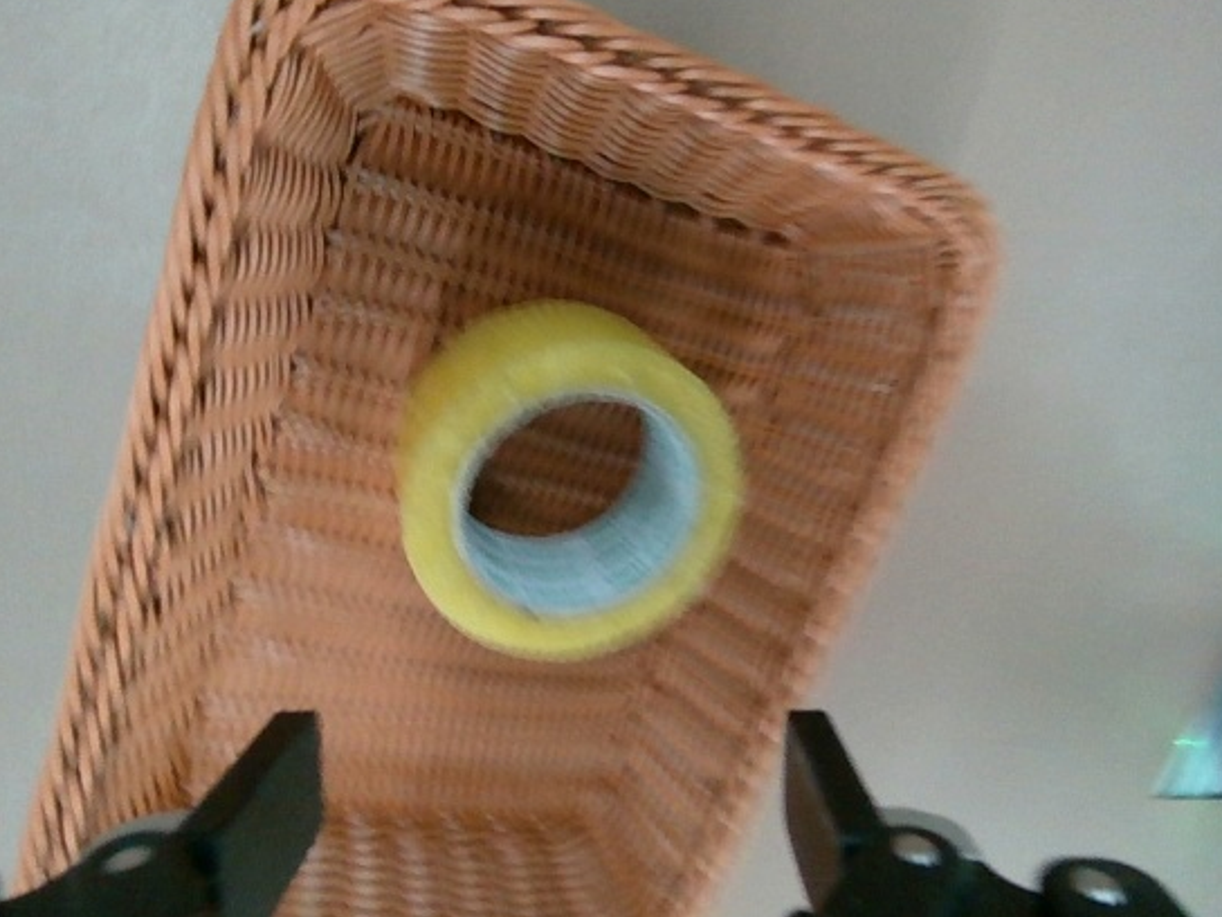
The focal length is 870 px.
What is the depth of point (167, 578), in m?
0.256
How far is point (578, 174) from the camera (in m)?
0.294
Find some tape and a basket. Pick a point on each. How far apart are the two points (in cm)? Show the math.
Tape: at (558, 634), depth ≈ 29.0 cm
Basket: at (625, 73), depth ≈ 23.0 cm
Offset across the image ≈ 16.6 cm
Depth offset = 29.0 − 23.0 = 6.0 cm
Straight-line distance = √(offset across the image² + depth offset²) = √(16.6² + 6.0²) = 17.7 cm
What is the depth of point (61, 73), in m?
0.249
